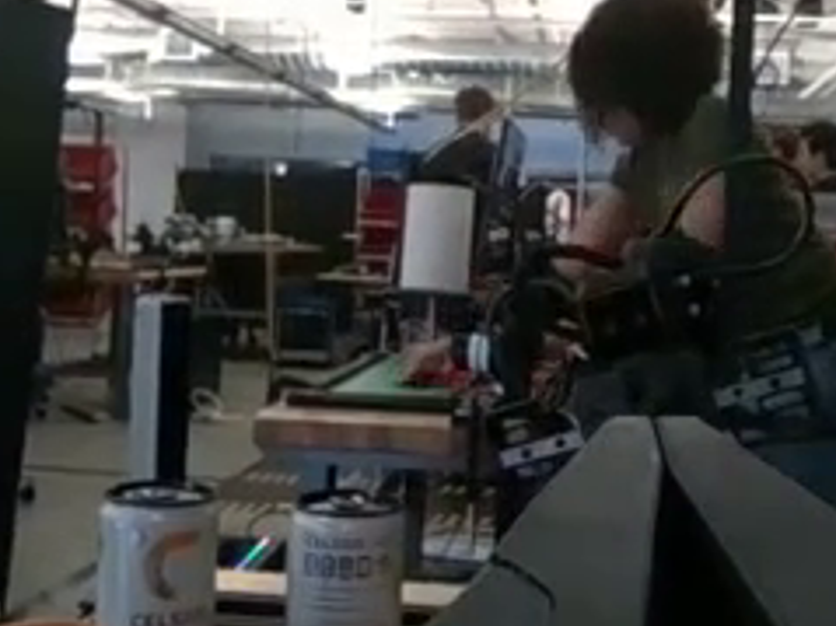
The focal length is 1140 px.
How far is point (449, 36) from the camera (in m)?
5.385
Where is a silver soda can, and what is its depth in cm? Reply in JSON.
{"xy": [155, 515], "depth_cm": 54.5}
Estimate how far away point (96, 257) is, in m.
5.242
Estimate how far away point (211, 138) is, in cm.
551.1
